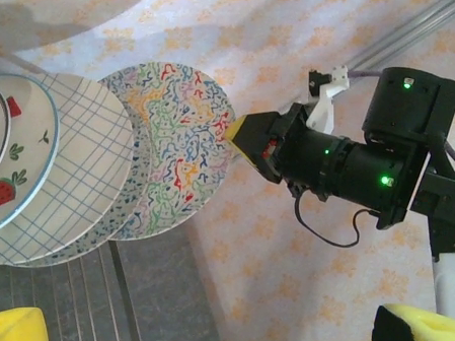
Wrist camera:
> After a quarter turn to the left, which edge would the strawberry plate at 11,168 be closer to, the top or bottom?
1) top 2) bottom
2
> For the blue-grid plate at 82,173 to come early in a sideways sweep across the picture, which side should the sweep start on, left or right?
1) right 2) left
2
